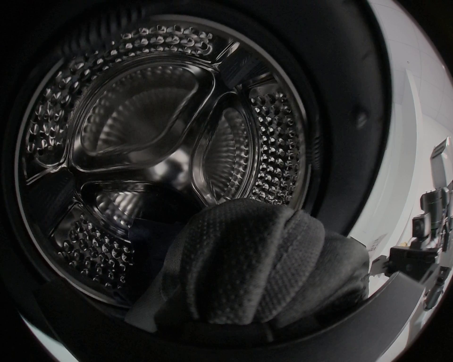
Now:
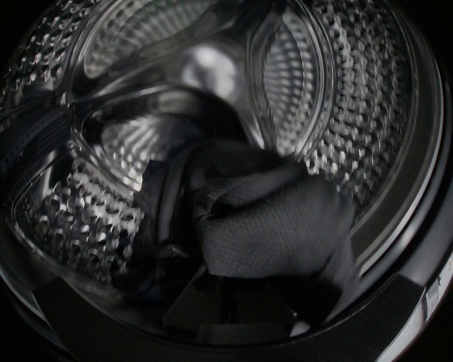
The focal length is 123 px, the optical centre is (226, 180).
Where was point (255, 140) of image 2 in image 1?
[200, 202]
